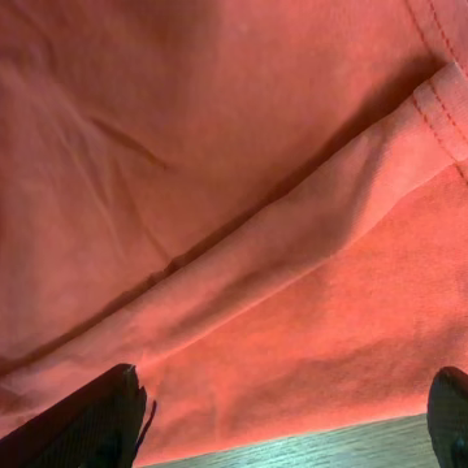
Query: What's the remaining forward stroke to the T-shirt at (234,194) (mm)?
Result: About 92 mm.
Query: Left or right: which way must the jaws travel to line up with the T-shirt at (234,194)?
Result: I'd say left.
